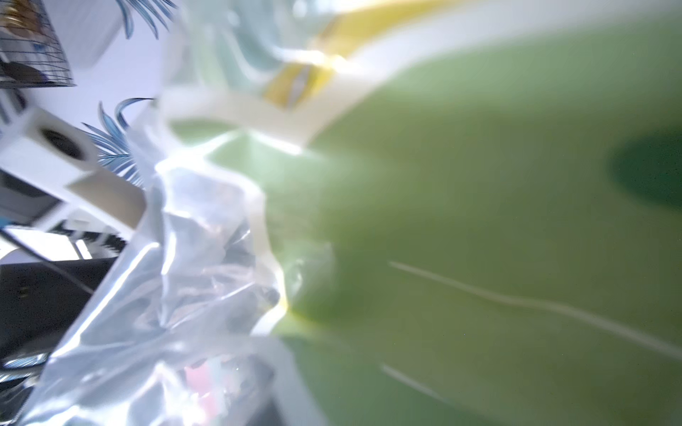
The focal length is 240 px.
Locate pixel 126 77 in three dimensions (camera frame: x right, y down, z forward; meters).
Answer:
(-0.434, -0.259, 0.506)

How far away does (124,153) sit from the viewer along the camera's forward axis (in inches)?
21.38

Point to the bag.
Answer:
[479, 220]

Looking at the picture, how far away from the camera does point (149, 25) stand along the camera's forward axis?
0.498 meters

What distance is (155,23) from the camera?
1.647ft

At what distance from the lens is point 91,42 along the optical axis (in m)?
0.465

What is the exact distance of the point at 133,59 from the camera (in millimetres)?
503

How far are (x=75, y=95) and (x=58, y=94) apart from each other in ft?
0.080

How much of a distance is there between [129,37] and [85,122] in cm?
18.9

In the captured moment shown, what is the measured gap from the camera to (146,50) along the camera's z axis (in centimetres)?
50.8

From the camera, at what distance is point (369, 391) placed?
0.064m

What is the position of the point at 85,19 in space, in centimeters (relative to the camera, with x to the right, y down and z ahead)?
(-46.5, -33.5, 45.1)

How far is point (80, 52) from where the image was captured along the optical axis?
46.2 cm
